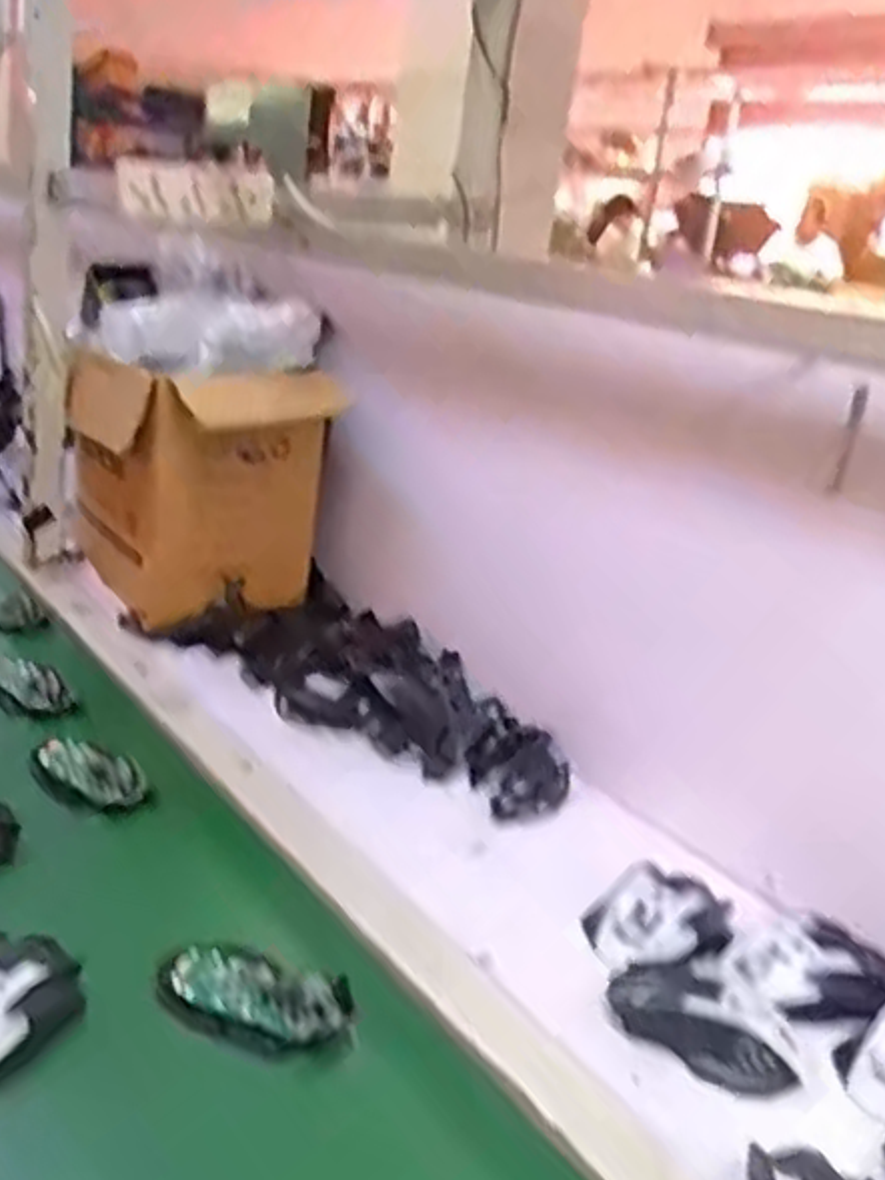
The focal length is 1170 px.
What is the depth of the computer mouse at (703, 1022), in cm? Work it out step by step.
Opposite edges: (613, 975), (801, 1085)
Physical size ≈ 12.6 cm
Size in the image = √((801 − 613)² + (1085 − 975)²) = 218 px
Depth = focal length × physical size ÷ size in the image = 1170 × 12.6 ÷ 218 = 67.6 cm
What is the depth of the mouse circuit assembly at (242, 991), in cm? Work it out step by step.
Opposite edges: (157, 970), (350, 1026)
Physical size ≈ 11.8 cm
Size in the image = √((350 − 157)² + (1026 − 970)²) = 201 px
Depth = focal length × physical size ÷ size in the image = 1170 × 11.8 ÷ 201 = 68.7 cm
